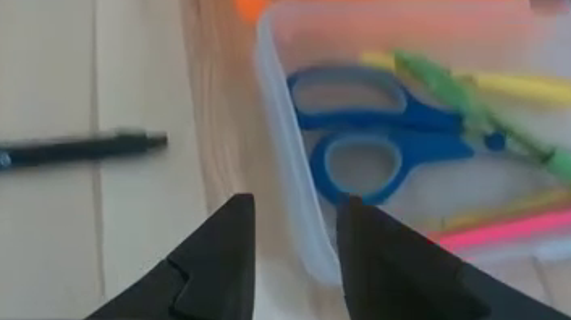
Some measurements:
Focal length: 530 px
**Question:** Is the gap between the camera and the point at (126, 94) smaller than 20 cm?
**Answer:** no

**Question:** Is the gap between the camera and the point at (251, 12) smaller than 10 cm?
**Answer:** no

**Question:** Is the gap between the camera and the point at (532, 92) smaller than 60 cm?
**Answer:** yes

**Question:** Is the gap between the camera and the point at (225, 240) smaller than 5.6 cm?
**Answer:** no

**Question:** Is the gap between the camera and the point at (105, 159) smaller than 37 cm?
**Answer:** yes

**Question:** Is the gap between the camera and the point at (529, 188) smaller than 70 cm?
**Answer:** yes

